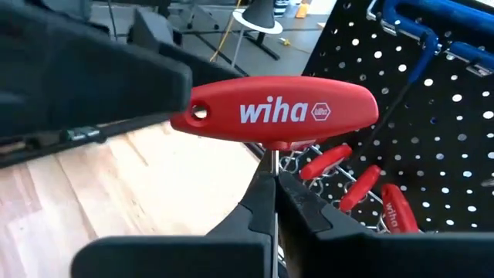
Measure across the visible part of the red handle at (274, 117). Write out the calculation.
Actual span ≈ 2.5 cm
Endpoints: (274, 76), (274, 143)
Apparent span = 143 − 76 = 67 px
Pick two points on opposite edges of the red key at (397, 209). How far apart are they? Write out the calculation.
Actual span ≈ 2.3 cm
Endpoints: (385, 214), (409, 205)
Apparent span = √((409 − 385)² + (214 − 205)²) = 26 px
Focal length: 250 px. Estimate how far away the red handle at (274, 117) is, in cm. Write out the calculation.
Distance from the camera = focal length × actual span / apparent span = 250 × 2.5 / 67 = 9.3 cm
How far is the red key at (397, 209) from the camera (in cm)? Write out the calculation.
Distance from the camera = focal length × actual span / apparent span = 250 × 2.3 / 26 = 22.1 cm
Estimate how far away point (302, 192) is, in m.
0.082
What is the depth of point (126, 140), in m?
0.543
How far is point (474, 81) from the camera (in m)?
0.199
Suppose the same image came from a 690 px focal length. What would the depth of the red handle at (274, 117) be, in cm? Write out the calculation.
Distance from the camera = focal length × actual span / apparent span = 690 × 2.5 / 67 = 25.7 cm
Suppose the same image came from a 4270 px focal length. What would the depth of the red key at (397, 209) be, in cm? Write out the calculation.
Distance from the camera = focal length × actual span / apparent span = 4270 × 2.3 / 26 = 377.7 cm
